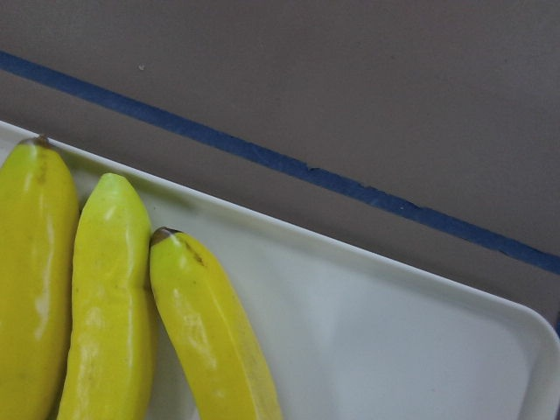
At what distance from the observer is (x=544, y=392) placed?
0.705 ft

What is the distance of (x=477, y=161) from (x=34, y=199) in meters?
0.231

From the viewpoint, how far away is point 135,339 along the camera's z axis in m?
0.184

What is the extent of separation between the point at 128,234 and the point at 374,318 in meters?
0.133

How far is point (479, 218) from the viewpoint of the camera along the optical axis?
0.752 feet

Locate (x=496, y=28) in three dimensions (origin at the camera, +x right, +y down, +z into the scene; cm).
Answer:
(12.9, -11.0, 24.2)

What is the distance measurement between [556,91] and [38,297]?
29.7cm

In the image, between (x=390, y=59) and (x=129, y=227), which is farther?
(x=390, y=59)

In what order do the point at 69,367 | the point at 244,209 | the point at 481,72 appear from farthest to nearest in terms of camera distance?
the point at 481,72 > the point at 244,209 > the point at 69,367

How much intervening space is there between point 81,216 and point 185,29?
0.121 meters

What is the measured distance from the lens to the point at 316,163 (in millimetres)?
228

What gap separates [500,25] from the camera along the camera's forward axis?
0.242 meters

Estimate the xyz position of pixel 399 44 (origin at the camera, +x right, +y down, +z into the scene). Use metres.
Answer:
(0.070, -0.098, 0.238)

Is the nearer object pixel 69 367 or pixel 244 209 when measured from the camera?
pixel 69 367

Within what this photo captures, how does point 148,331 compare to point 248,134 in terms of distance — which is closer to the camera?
point 148,331

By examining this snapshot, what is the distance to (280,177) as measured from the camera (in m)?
0.226

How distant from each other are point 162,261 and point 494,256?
17.9 centimetres

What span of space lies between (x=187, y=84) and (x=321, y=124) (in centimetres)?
7.9

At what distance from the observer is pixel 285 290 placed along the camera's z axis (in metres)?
0.218

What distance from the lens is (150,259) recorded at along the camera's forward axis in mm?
194

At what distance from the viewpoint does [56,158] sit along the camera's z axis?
196 mm

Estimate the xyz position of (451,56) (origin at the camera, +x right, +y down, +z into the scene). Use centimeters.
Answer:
(10.1, -9.1, 23.8)

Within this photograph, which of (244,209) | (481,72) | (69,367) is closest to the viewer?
(69,367)
